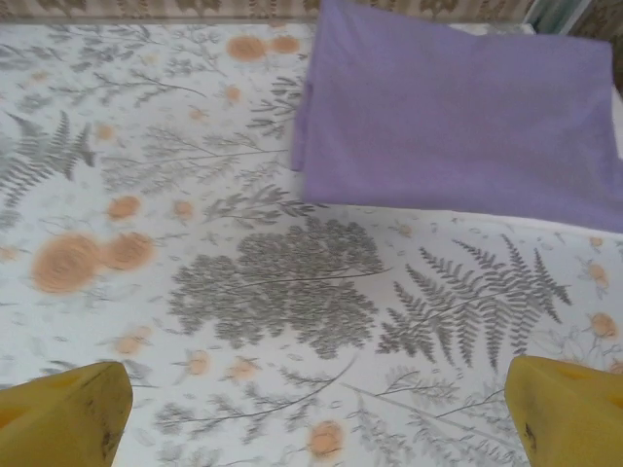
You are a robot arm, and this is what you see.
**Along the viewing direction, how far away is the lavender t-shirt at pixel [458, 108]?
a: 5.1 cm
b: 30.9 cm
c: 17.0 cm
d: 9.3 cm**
b

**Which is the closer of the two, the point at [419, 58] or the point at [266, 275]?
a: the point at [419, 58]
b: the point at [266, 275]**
b

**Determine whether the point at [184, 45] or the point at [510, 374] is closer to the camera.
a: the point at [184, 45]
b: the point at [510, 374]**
b

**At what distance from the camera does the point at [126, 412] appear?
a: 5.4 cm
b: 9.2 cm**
b

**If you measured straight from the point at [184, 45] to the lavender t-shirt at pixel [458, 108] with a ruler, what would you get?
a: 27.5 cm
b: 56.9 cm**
a

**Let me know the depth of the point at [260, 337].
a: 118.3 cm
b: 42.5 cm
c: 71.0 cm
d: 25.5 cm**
d

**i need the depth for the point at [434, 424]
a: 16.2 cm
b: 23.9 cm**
b

